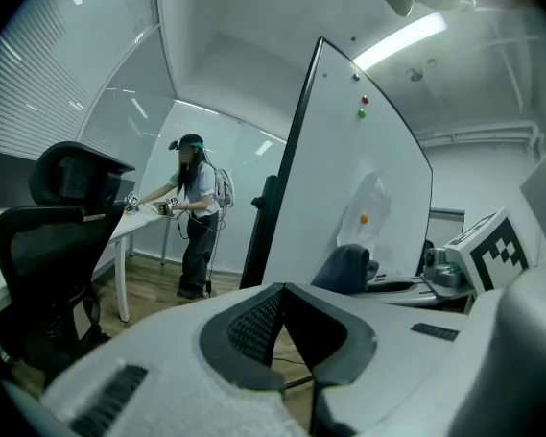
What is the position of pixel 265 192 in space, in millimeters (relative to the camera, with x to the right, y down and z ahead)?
(-15, -50, 275)

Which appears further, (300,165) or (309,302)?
(300,165)

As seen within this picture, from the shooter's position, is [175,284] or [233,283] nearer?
[175,284]

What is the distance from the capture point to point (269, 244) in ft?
0.944

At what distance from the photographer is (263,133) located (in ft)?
6.980

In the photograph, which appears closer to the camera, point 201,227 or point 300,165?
point 300,165

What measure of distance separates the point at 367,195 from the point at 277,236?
313 mm

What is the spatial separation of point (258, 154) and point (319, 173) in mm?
2089

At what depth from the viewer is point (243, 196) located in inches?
85.39

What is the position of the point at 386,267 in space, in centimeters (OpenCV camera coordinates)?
(48.0, 21.3, 49.9)

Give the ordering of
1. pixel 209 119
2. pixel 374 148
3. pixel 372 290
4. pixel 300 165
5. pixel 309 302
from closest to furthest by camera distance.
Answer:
1. pixel 309 302
2. pixel 372 290
3. pixel 300 165
4. pixel 374 148
5. pixel 209 119

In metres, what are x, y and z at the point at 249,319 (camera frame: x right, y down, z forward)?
(-0.013, 0.055, 0.070)

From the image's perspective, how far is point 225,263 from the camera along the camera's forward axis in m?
2.164

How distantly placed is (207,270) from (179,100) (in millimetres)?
2596

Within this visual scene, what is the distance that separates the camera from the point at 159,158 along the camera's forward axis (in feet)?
5.611

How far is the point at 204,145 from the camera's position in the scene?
6.218 ft

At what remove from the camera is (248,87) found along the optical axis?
1.836 metres

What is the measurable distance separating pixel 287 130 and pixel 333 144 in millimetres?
2298

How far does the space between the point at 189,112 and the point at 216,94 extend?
49.9 cm

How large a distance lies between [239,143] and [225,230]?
1.350m

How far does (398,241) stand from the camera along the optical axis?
521mm

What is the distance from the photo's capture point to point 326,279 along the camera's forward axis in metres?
0.151

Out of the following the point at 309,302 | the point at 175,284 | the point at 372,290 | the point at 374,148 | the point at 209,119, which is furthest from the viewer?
the point at 209,119
